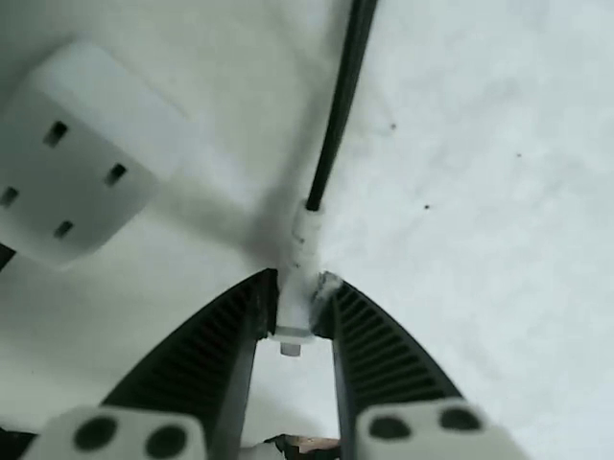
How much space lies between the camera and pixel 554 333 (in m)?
0.151

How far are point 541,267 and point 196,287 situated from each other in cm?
10.6

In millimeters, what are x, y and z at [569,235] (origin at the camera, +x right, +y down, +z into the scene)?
(70, 1, 120)

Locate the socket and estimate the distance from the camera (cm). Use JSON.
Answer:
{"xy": [82, 158], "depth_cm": 8.7}

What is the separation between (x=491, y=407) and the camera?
0.188m

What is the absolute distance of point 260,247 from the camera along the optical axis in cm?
12.5

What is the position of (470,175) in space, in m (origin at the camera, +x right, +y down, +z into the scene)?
(0.038, -0.014, 0.107)

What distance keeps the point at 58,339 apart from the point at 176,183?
3.64 inches

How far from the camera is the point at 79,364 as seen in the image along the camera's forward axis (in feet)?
0.561

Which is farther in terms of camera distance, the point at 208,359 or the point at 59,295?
the point at 59,295

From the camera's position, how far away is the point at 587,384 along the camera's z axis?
174 mm

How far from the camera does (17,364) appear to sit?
17.2cm

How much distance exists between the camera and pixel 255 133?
0.101 m

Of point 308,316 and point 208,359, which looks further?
point 308,316

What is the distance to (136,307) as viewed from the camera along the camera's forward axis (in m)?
0.145

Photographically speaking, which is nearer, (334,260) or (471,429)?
(471,429)

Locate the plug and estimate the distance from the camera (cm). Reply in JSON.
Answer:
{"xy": [294, 287], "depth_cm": 12.2}

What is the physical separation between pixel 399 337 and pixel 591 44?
0.074 meters

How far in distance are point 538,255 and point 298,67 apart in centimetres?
8.7
